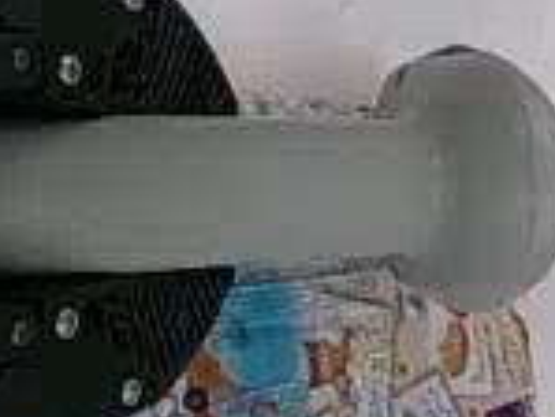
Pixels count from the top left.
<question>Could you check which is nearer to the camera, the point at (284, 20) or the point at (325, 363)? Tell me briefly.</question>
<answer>The point at (325, 363) is closer.</answer>
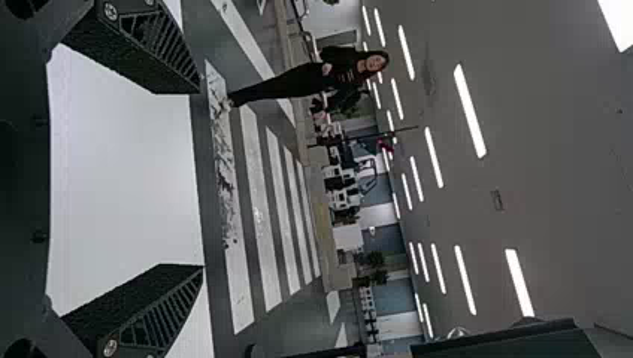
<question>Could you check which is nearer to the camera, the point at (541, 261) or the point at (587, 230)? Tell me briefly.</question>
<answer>The point at (587, 230) is closer.</answer>
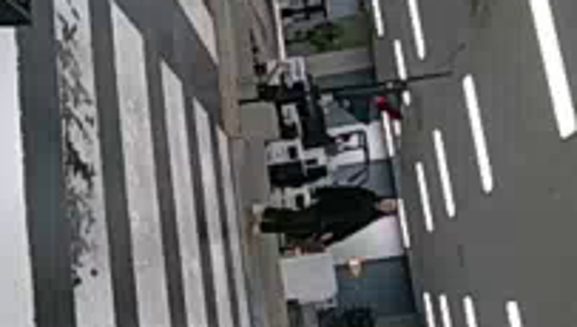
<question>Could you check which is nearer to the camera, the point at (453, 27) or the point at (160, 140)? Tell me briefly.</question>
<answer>The point at (160, 140) is closer.</answer>
